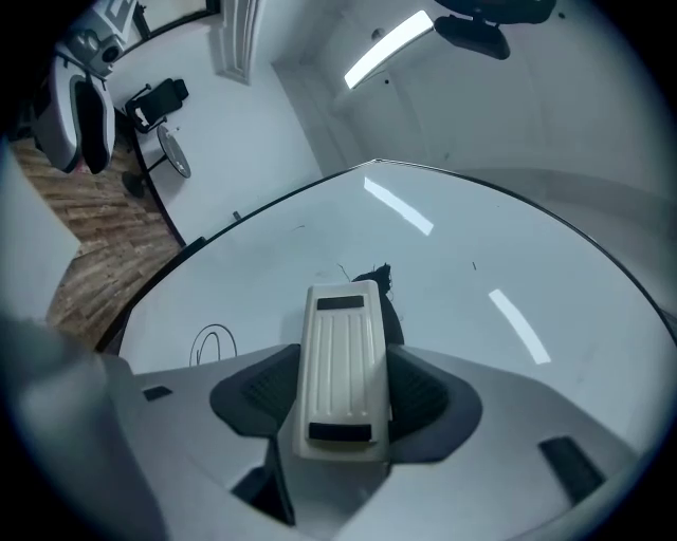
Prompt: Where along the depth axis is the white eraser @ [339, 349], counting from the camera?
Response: roughly 0.09 m

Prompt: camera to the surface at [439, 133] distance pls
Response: roughly 1.34 m

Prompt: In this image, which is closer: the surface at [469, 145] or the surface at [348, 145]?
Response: the surface at [469, 145]

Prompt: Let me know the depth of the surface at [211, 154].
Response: roughly 1.47 m

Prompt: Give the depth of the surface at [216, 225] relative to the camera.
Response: roughly 1.83 m

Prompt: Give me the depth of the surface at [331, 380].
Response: roughly 0.08 m

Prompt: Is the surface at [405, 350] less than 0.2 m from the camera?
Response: yes

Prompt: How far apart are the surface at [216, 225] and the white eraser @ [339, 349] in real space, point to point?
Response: roughly 2.55 m

